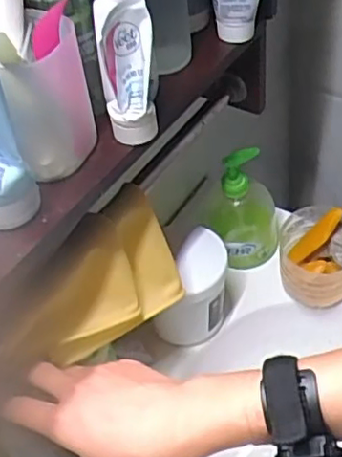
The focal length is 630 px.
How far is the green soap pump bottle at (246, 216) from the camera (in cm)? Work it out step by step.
Edges: (225, 157), (256, 267)
Actual size ~ 13.4 cm
Size in pixels = sqrt((256 - 225)**2 + (267 - 157)**2) = 114 px
Distance = focal length * actual size / size in pixels = 630 * 13.4 / 114 = 74.1 cm
